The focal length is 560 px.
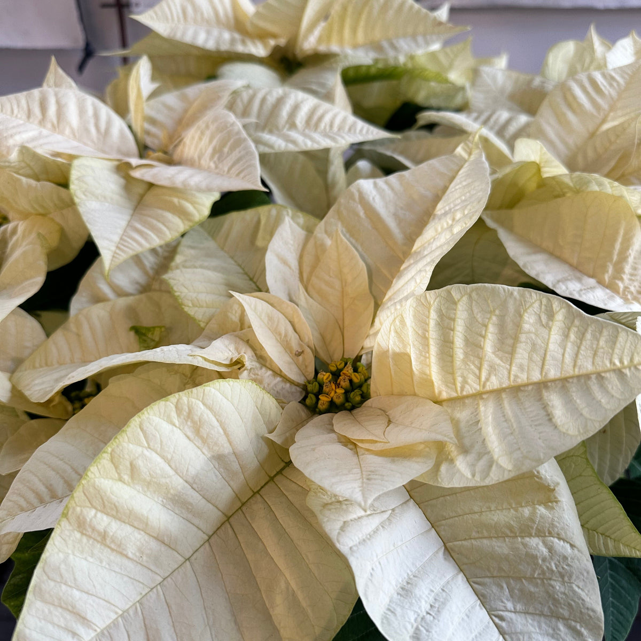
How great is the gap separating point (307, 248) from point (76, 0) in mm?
857

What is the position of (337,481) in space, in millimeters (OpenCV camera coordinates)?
(7, 63, 219)

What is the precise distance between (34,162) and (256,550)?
28cm

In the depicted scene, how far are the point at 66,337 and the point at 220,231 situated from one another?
119 millimetres

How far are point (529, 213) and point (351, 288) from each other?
0.44 ft

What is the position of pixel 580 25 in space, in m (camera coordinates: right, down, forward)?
(0.45, -0.51, 0.96)

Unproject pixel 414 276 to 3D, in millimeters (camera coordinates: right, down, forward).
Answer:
(47, -22, 285)

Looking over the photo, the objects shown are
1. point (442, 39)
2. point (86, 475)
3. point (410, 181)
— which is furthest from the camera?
point (442, 39)

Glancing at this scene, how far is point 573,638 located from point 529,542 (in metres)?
0.04

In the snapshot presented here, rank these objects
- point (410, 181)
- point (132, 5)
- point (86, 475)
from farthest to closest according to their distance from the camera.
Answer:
point (132, 5)
point (410, 181)
point (86, 475)

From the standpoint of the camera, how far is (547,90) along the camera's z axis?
54cm

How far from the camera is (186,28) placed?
0.51m

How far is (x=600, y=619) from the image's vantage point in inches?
8.6

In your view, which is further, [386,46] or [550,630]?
[386,46]

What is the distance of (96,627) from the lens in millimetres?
203

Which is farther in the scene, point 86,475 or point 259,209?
point 259,209

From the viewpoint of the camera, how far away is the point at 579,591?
222 mm

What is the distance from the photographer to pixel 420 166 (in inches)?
12.9

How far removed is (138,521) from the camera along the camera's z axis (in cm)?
22

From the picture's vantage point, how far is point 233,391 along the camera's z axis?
0.81 feet

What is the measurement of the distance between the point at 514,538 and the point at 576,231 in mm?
186

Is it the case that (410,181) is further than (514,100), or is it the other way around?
(514,100)

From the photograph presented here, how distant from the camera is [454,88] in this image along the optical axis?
55cm
